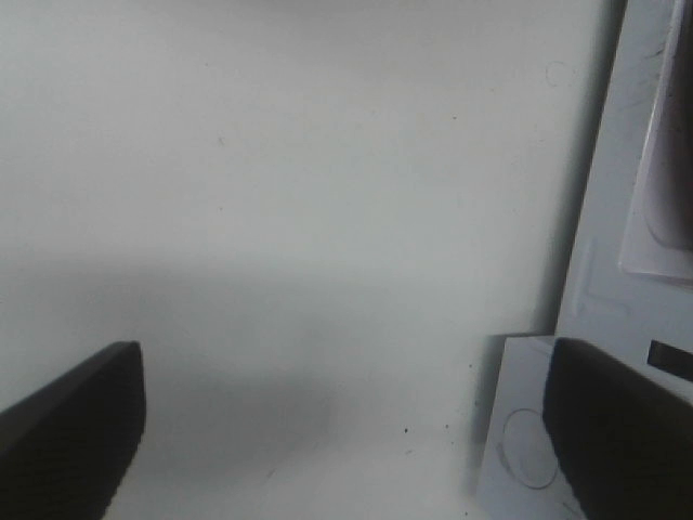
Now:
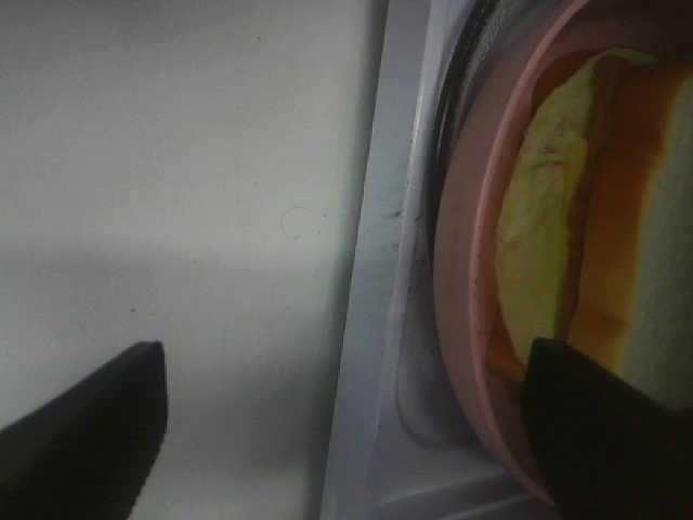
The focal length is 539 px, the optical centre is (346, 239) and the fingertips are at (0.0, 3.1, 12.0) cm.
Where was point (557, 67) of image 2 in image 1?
out of view
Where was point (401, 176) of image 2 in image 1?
[663, 23]
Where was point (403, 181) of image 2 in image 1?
[666, 27]
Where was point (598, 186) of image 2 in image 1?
out of view
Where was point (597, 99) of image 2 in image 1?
out of view
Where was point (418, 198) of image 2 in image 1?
[677, 39]
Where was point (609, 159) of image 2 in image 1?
out of view
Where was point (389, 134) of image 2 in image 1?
out of view
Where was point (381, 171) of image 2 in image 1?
[641, 26]
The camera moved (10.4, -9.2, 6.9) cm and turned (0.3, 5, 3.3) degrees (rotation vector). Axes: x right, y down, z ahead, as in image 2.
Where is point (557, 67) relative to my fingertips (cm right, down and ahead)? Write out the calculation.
Same point in image 1: out of view, so can't triangulate
Depth ~ 21.7 cm
Right of the camera ~ 8.4 cm
Down from the camera ~ -6.8 cm
Offset = (right, down, depth) - fingertips = (8.4, -6.8, 21.7) - (0.0, 3.1, 12.0) = (8.4, -9.9, 9.7) cm
Between the fingers? no
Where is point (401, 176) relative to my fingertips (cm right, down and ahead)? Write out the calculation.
Same point in image 1: (663, 23)
Lens distortion: small
With the camera's turn undone = (663, 23) rotated by (-0.3, -5, -3.3) degrees = (590, 20)
Parallax in x = 590 - 401 = 189 px
Pixels from centre = 590 - 346 = 244 px
Depth = (focal length * move right - pixels from centre * move ahead) / parallax = (539 * 10.4 - 244 * 6.9) / 189 = (5605.6 - 1683.6) / 189 = 3922 / 189 = 20.8 cm
Right of the camera = (x - centre x) * depth / focal length = (401 - 346) * 20.8 / 539 = 2.1 cm
Down from the camera = (y - centre y) * depth / focal length = (176 - 239) * 20.8 / 539 = -2.4 cm
Offset = (right, down, depth) - fingertips = (2.1, -2.4, 20.8) - (0.0, 3.1, 12.0) = (2.1, -5.5, 8.8) cm
Between the fingers? no
